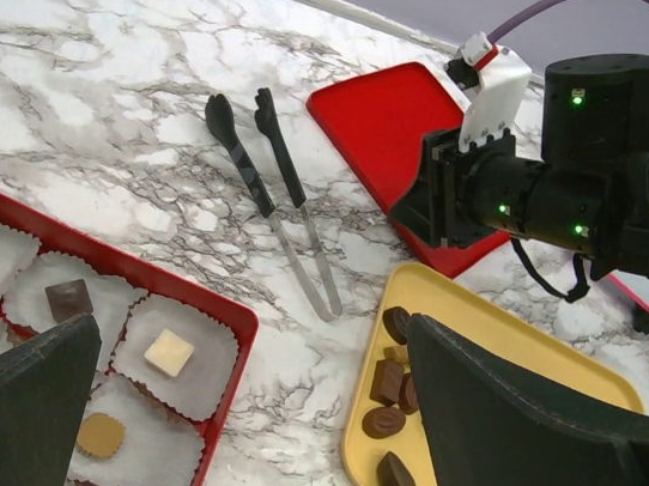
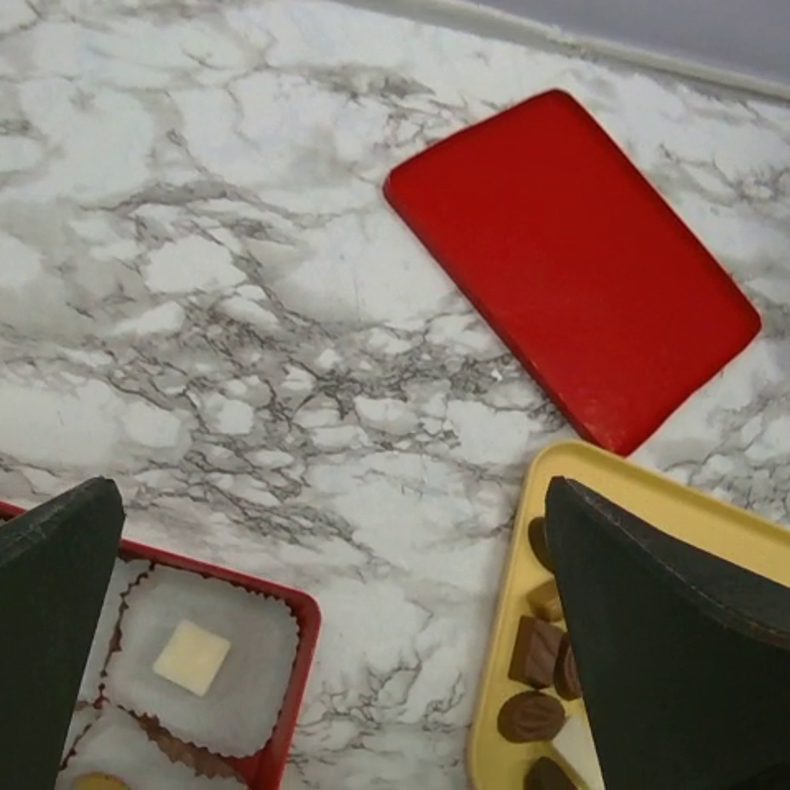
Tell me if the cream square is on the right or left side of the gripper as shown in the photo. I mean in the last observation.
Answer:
Left
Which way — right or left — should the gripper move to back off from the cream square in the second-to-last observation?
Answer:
Right
